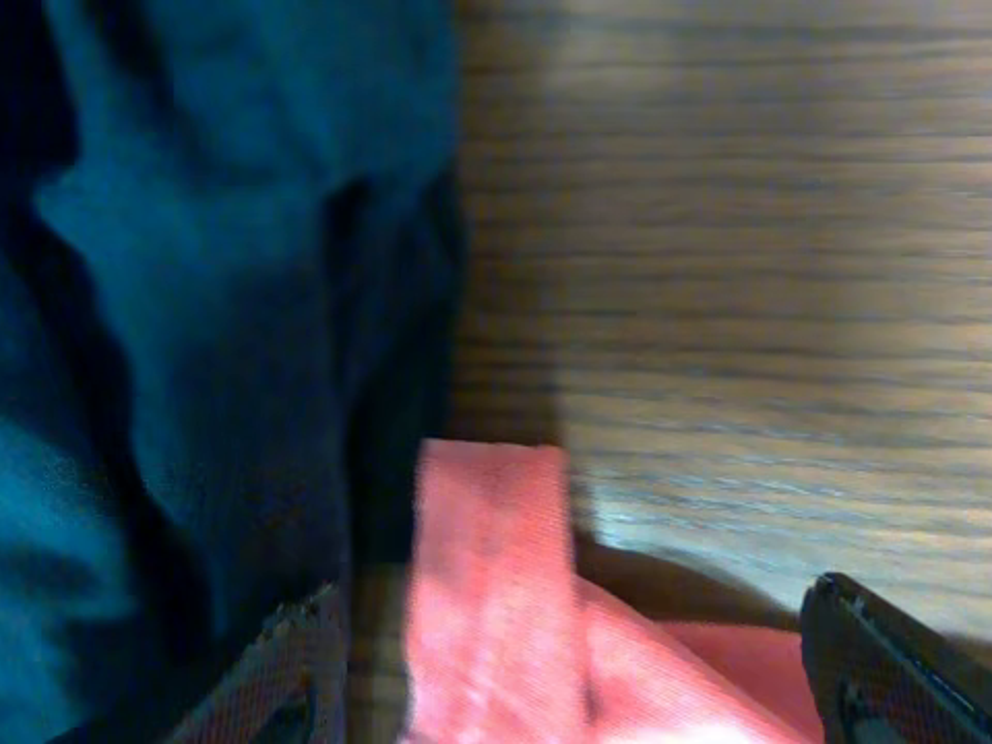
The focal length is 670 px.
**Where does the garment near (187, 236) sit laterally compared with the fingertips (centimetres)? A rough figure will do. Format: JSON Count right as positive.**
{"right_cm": -7}

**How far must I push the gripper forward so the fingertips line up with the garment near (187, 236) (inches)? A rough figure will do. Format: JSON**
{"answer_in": 2}

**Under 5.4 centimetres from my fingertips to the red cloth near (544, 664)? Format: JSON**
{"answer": true}

